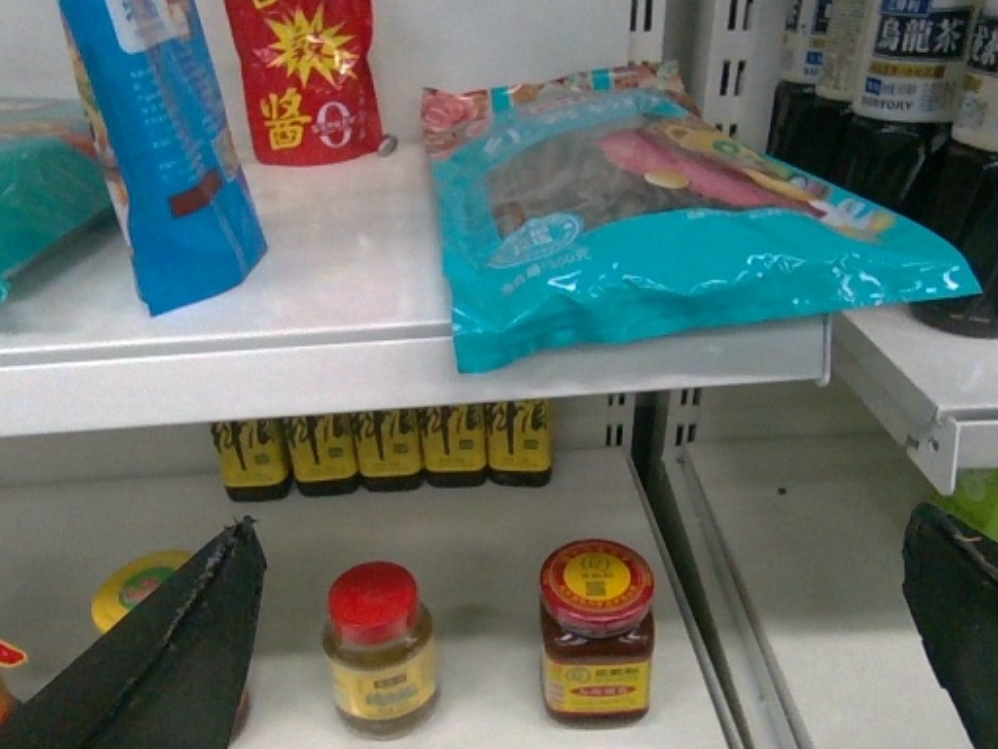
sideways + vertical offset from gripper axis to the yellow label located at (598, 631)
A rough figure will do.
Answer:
48 millimeters right, then 288 millimeters down
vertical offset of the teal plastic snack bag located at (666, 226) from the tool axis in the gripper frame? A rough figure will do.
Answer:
36 millimeters down
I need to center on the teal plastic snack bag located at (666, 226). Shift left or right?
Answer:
Right
